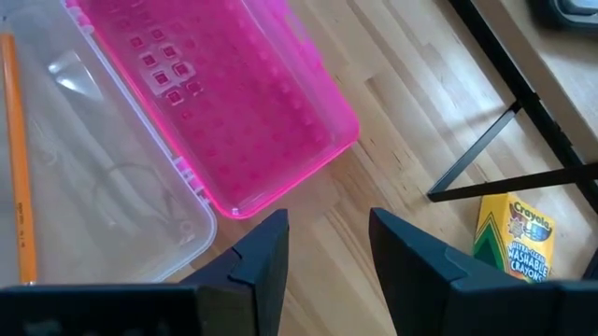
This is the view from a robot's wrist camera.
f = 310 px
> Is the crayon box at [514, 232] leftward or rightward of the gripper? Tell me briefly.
My answer: right.
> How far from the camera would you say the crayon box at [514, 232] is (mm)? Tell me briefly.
Close to 295 mm.
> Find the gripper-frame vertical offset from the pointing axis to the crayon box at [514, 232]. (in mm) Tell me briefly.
Roughly 106 mm down.
